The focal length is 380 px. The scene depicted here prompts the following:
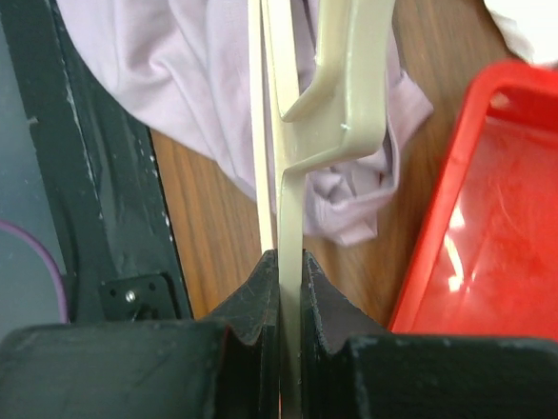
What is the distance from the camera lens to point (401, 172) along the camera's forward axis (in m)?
0.29

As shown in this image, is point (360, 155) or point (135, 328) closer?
point (135, 328)

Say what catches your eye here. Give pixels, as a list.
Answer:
- hanger [343, 86]

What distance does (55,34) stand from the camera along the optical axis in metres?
0.33

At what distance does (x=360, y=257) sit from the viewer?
30.9 cm

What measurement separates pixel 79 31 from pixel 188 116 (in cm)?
11.9

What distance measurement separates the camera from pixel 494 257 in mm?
284

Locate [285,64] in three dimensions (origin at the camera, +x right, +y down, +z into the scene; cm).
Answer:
(0.2, -3.9, 10.1)

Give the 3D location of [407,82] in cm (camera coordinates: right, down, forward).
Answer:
(9.5, -9.4, 27.5)

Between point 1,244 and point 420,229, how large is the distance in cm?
38.7

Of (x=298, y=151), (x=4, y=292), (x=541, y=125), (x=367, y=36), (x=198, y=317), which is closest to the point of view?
(x=367, y=36)

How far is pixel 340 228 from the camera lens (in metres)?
0.27

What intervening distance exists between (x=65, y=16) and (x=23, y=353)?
370 mm

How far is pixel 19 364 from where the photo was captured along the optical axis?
3.2cm

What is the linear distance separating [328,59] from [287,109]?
0.03m

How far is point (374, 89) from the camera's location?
0.213 feet

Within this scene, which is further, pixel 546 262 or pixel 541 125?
pixel 546 262

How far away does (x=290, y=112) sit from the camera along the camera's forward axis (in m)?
0.09
